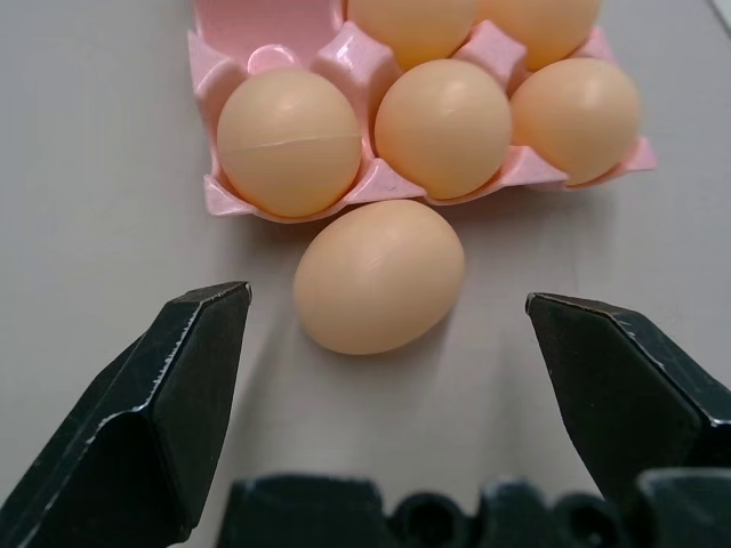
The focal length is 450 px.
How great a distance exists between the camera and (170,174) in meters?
0.143

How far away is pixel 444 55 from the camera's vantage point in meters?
0.139

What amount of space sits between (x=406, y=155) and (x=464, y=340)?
5.4cm

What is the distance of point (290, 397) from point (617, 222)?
0.396 ft

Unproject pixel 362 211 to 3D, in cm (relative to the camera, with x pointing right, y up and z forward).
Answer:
(0.0, 1.5, 11.4)

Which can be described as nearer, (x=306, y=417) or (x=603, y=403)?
(x=603, y=403)

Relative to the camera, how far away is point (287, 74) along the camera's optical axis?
0.380 feet

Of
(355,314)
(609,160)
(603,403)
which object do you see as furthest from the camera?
(609,160)

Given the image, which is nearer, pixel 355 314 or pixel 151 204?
pixel 355 314

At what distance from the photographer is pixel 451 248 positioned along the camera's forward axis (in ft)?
0.374

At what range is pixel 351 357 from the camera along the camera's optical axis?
0.125m

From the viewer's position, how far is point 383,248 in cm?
10.7

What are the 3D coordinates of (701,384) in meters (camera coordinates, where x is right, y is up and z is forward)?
(0.047, -0.016, 0.061)

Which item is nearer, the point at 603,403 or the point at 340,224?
the point at 603,403

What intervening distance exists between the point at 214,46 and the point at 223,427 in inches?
4.70

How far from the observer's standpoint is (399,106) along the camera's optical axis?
0.391 ft

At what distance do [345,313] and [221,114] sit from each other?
0.061 meters

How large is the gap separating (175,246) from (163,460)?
0.086m

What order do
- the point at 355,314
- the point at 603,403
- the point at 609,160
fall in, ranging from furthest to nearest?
the point at 609,160, the point at 355,314, the point at 603,403

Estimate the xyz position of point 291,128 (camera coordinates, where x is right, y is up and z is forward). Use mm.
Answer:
(-16, 34, 106)

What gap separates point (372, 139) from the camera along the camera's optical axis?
132mm

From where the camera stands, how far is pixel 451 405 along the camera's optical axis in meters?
0.121
